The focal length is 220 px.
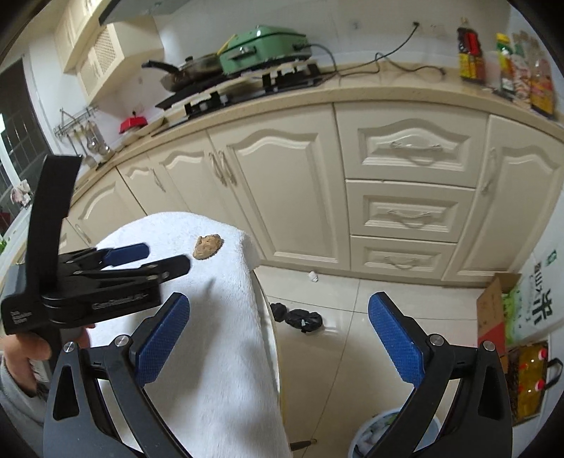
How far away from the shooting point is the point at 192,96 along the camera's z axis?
2.232 ft

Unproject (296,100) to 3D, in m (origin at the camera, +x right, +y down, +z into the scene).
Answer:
(0.049, -0.324, 0.463)

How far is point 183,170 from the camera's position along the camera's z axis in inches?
31.91

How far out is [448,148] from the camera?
38.2 centimetres

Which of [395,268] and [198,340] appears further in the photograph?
[395,268]

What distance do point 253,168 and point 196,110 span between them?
1.388 ft

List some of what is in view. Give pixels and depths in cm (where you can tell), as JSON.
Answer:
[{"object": "glossy tiled floor", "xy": [338, 317], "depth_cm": 83.4}, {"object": "pale blue plastic trash bin", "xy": [366, 435]}]

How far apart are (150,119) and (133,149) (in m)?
0.808

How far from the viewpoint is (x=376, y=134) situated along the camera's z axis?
1.486 feet

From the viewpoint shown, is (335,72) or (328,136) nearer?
(328,136)

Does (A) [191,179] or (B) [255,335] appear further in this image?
(A) [191,179]

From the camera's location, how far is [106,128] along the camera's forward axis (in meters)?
1.271

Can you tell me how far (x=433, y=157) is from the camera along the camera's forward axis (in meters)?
0.423

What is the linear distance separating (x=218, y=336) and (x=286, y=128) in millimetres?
533

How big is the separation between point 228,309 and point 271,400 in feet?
0.268

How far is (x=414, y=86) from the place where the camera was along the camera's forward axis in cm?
32.6

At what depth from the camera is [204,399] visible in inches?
4.46

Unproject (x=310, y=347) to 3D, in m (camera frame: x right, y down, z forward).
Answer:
(0.135, 0.463, 0.771)
